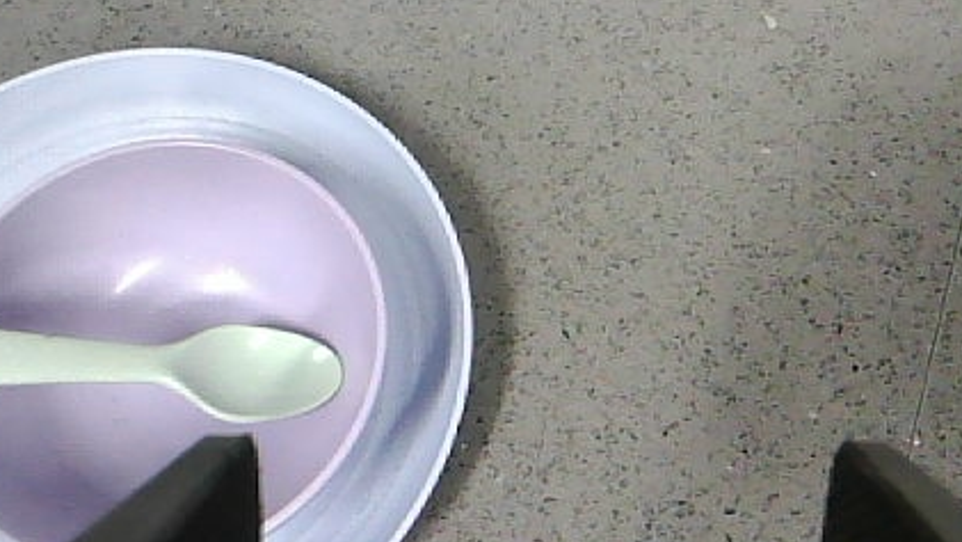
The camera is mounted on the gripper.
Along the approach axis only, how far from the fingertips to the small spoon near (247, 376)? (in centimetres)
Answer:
22.3 cm
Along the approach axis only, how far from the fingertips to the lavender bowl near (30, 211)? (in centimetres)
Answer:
23.7 cm
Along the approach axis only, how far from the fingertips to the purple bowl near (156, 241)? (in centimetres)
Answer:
25.7 cm
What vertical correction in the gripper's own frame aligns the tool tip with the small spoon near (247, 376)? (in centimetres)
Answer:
down: 10.1 cm
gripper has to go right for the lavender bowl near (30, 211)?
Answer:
no
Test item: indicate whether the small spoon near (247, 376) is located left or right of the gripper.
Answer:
left
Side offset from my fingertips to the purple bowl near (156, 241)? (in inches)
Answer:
left: 5.1 in
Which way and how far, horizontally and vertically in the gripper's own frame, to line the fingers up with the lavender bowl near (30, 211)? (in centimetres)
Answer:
left: 16.1 cm, then down: 4.9 cm
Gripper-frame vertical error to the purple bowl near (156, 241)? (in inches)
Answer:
down: 2.6 in
